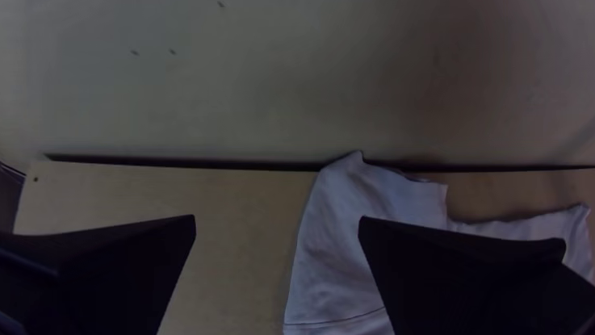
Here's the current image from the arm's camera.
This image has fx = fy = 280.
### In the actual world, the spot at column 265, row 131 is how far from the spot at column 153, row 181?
Approximately 13.0 centimetres.

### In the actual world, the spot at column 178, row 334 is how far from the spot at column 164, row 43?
Approximately 24.4 centimetres.

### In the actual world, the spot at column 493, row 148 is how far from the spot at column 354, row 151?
Approximately 20.2 centimetres.

